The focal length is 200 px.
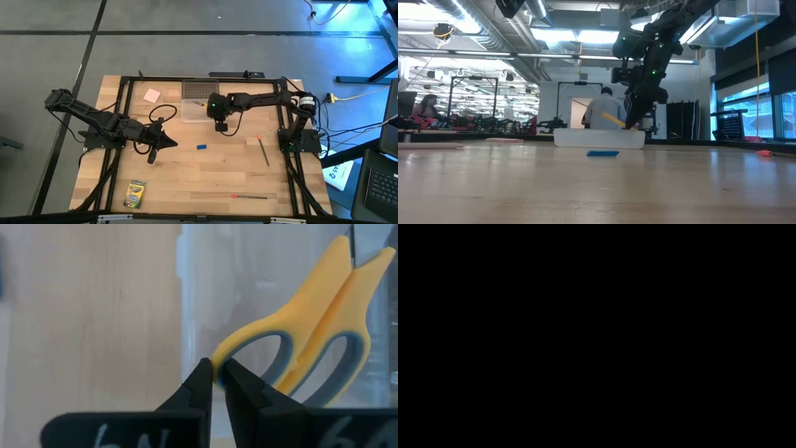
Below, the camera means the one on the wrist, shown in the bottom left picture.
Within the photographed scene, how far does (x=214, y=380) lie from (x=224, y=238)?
0.376ft

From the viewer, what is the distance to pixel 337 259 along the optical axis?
0.080 meters

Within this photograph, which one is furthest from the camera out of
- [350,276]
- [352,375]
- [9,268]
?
[9,268]

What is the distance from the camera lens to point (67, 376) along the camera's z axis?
142mm

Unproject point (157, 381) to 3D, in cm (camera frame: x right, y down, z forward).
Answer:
(-3.1, 3.5, 15.0)

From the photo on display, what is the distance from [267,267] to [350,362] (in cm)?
9.4

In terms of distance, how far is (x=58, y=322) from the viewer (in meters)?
0.142

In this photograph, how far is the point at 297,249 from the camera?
166mm

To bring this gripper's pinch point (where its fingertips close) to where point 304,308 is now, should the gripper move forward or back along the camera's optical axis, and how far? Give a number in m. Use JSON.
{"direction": "back", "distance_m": 0.025}

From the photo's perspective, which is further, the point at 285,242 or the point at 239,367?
the point at 285,242

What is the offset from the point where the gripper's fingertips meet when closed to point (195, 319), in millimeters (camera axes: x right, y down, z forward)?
(-12, -30, 41)

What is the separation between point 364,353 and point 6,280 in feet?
0.738

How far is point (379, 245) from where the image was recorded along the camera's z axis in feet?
0.544

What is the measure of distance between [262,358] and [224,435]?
0.067 metres

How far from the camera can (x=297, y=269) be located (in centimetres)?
16.5

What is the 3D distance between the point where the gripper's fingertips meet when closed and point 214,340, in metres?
0.043

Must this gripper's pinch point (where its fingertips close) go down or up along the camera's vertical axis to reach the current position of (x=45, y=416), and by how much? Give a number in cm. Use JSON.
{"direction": "down", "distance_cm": 3.9}

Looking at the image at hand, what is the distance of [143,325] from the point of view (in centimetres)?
15.0

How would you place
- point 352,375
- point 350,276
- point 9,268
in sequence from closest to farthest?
1. point 350,276
2. point 352,375
3. point 9,268

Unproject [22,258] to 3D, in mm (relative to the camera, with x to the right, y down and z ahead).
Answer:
(-125, -55, 140)

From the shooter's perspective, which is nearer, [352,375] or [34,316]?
[352,375]

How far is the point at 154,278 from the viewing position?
0.499 feet

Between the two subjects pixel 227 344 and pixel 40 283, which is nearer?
pixel 227 344

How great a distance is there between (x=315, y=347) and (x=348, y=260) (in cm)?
3.9

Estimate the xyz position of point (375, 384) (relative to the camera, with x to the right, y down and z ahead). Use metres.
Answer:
(0.149, 0.042, 0.166)

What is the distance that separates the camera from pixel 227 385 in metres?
0.091

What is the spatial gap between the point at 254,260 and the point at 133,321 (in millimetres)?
106
